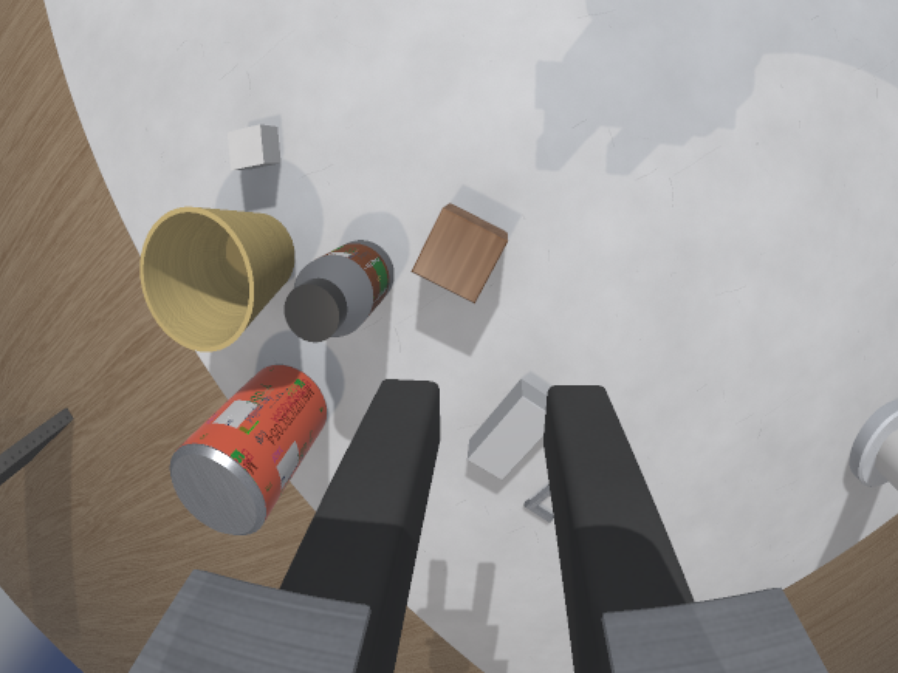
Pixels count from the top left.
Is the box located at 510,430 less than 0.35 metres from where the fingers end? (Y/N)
Y

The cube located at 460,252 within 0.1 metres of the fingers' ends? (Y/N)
N

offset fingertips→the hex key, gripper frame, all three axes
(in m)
The move is 0.033 metres to the right, 0.192 metres down and 0.197 metres forward.

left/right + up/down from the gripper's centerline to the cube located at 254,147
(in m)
Slide 0.152 metres to the left and 0.075 metres up.

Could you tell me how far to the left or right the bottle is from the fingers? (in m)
Maybe 0.078 metres to the left.

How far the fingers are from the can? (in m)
Distance is 0.192 metres.

